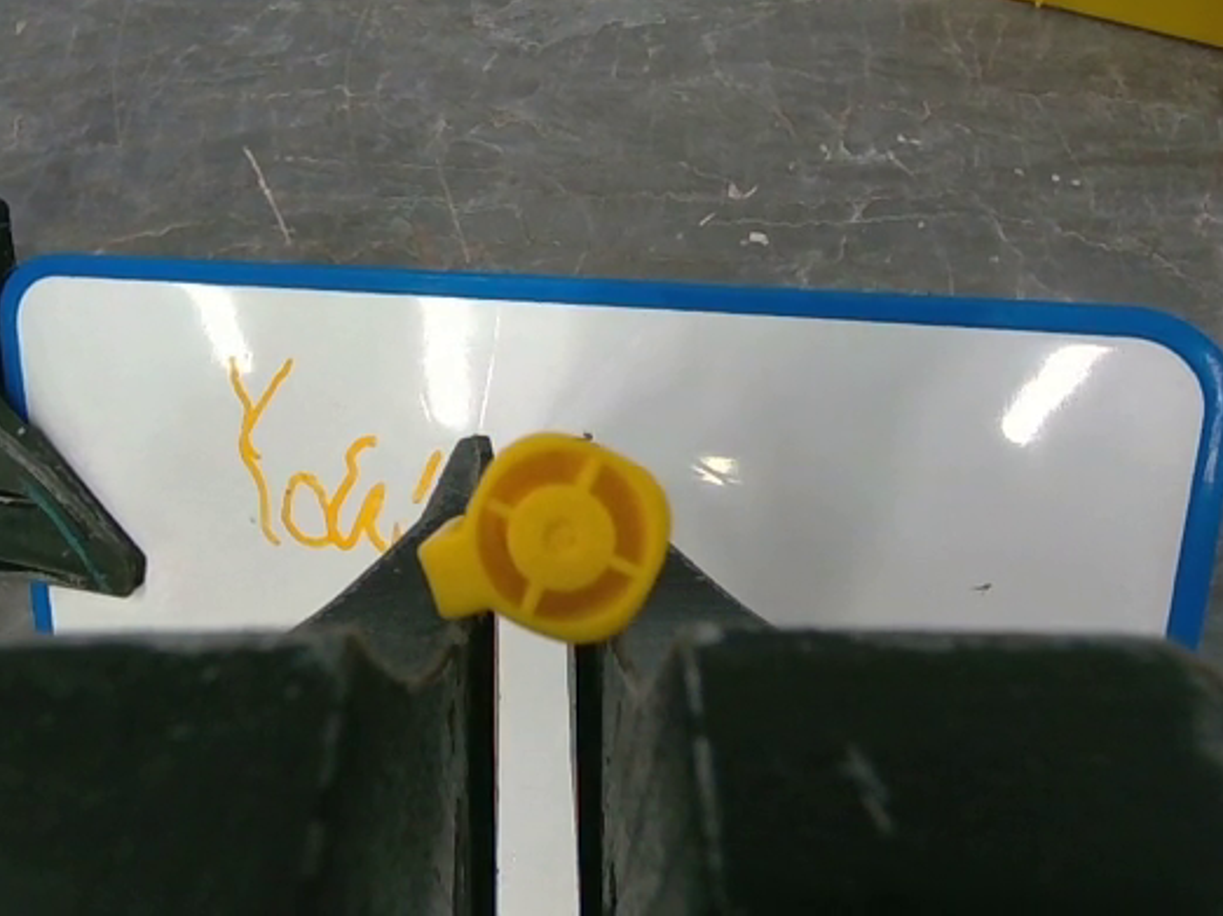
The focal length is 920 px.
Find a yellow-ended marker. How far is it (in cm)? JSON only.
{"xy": [556, 547], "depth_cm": 7.8}
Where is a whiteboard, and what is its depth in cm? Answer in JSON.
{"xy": [872, 460], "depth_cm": 20.0}
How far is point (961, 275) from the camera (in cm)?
34.9
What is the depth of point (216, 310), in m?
0.239
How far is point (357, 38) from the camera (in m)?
0.471
